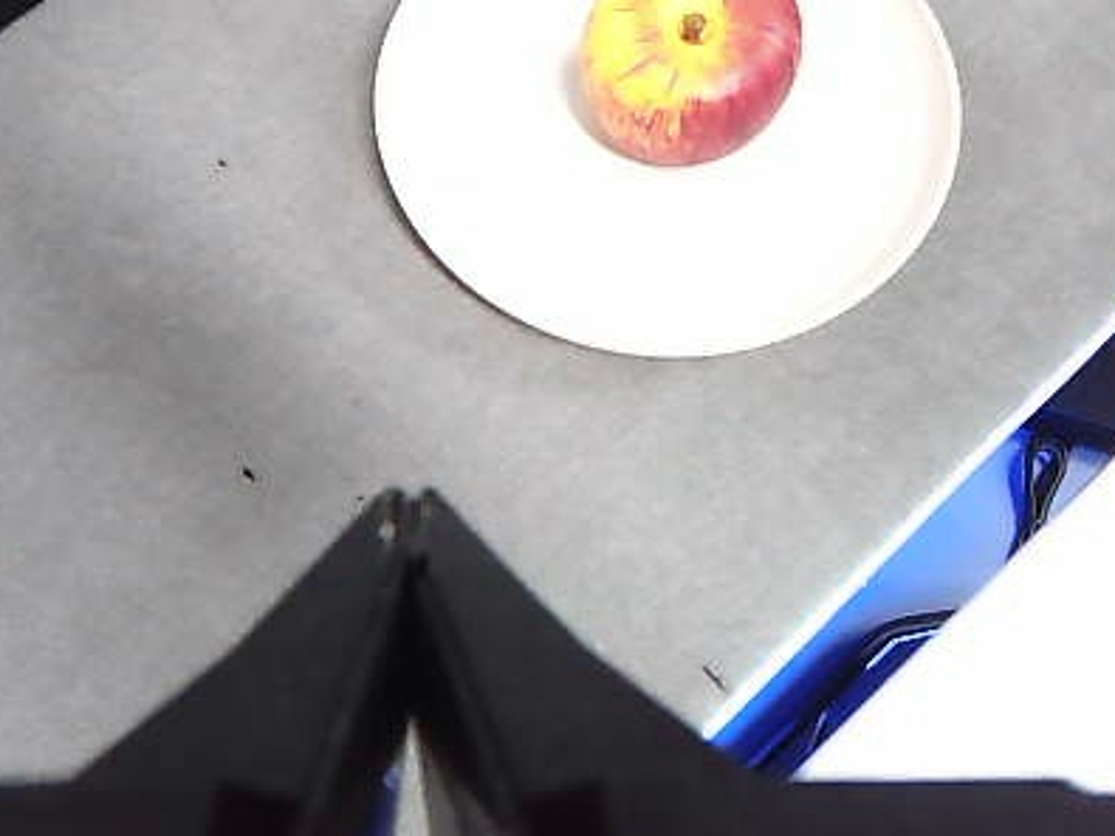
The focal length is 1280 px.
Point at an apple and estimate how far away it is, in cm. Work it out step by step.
Position in the image: (690, 46)
Edges: (582, 53), (800, 53)
Size in pixels = 800 − 582 = 218 px
Real size ≈ 7.2 cm
Distance from the camera = focal length × real size / size in pixels = 1280 × 7.2 / 218 = 42.3 cm
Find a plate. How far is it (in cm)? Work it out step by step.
Position in the image: (616, 255)
Edges: (376, 114), (961, 114)
Size in pixels = 961 − 376 = 585 px
Real size ≈ 20.7 cm
Distance from the camera = focal length × real size / size in pixels = 1280 × 20.7 / 585 = 45.3 cm
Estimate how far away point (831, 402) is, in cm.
42.1
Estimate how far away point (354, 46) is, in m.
0.50
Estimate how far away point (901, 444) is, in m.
0.41
